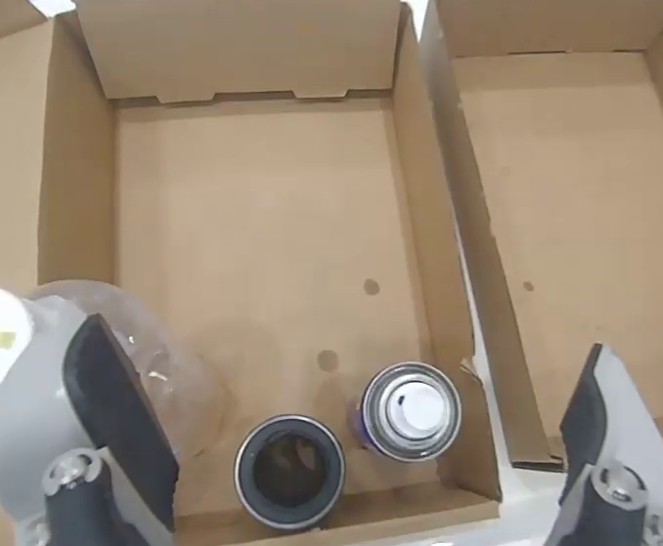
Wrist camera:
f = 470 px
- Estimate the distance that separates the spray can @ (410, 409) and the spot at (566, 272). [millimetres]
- 208 mm.
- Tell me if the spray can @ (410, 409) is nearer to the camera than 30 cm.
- Yes.
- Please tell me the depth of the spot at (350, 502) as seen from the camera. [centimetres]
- 24.9 cm.
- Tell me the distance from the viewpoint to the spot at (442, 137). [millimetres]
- 289 mm.
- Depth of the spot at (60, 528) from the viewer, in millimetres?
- 72 mm.
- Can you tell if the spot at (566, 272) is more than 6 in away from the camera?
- Yes.
